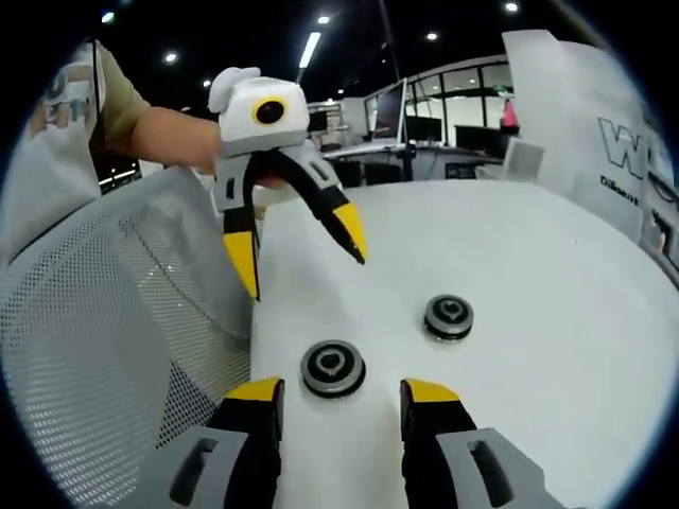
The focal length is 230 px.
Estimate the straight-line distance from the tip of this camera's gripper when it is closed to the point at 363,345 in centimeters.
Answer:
4.8

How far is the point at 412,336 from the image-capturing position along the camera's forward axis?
0.173m

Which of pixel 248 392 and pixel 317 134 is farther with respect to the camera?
pixel 317 134

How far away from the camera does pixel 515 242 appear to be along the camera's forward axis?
28.6cm

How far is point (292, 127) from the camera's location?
158 mm

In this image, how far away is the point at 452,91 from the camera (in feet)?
8.411

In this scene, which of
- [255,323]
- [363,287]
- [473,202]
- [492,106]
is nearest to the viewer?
[255,323]

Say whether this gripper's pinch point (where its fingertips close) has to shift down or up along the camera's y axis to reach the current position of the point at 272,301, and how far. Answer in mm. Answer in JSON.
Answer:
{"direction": "up", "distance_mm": 28}

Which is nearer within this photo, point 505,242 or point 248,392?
point 248,392

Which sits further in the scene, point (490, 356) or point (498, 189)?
point (498, 189)

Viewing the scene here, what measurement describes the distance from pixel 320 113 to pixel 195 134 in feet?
11.942

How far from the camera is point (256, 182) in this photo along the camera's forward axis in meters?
0.213

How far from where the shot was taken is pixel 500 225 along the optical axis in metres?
0.343

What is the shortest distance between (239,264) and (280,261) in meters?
0.148

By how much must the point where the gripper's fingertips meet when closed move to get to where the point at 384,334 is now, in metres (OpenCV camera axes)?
(0.031, -0.008, 0.053)

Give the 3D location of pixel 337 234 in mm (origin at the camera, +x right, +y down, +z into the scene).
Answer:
(-3, -29, 182)

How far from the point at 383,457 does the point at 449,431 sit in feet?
0.227

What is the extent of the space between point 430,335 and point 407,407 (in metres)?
0.099

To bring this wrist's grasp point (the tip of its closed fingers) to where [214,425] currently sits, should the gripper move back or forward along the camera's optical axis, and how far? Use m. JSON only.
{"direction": "back", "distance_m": 0.069}

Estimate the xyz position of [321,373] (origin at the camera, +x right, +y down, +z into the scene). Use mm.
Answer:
(-13, 67, 133)

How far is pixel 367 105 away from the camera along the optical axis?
12.565ft

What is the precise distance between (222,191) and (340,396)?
7.05 inches

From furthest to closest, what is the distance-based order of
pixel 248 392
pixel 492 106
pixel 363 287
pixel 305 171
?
pixel 492 106 → pixel 363 287 → pixel 305 171 → pixel 248 392

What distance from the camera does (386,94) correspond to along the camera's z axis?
663mm

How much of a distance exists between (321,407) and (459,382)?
99 mm

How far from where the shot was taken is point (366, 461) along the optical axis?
95 millimetres

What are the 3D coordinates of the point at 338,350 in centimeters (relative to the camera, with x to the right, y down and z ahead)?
(-0.2, 5.5, 14.7)
